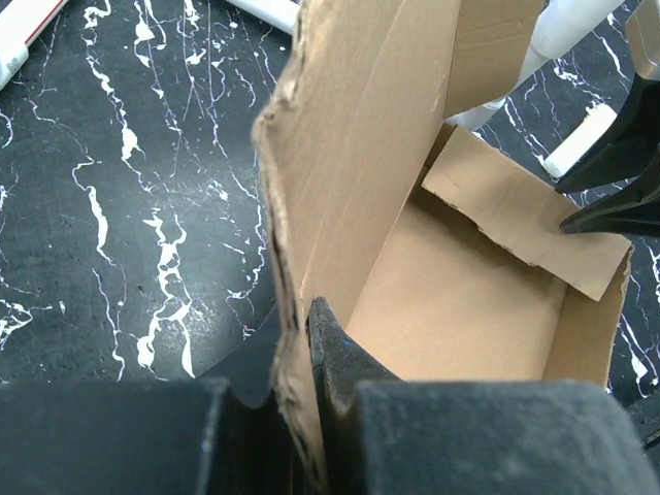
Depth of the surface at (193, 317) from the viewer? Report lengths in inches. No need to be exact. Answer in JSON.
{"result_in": 12}
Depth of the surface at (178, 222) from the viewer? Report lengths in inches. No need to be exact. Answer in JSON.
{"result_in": 13}
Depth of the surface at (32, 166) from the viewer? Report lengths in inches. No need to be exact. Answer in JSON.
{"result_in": 12}
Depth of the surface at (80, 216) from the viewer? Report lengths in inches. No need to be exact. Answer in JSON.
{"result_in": 12}
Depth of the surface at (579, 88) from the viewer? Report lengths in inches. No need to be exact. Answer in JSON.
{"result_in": 20}
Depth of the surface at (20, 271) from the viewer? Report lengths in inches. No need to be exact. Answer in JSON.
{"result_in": 11}
